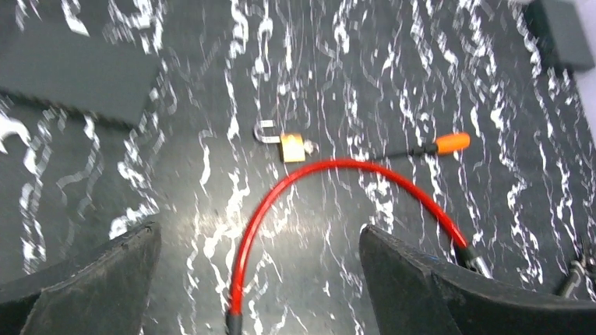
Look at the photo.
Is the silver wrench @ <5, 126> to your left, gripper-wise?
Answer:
Yes
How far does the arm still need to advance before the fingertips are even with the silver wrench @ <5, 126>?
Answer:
8.4 in
